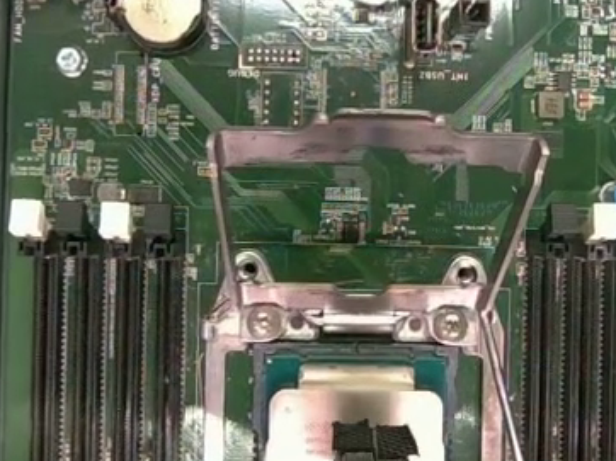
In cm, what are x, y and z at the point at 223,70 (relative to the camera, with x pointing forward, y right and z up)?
(17.4, -2.2, 4.2)

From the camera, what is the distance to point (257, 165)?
6.82 inches

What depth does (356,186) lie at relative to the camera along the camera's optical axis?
0.174m

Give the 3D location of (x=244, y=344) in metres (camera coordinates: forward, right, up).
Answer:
(0.174, -0.016, -0.029)

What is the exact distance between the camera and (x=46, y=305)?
0.568 feet

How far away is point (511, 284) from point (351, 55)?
2.87 inches

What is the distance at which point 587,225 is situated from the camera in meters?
0.159

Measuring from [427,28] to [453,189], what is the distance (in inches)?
1.65

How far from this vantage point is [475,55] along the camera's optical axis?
173 millimetres

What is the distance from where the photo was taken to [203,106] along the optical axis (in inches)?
6.85

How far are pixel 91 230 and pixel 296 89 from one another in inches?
2.45

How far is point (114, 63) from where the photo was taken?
0.570 ft

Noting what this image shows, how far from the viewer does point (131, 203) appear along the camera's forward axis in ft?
0.573
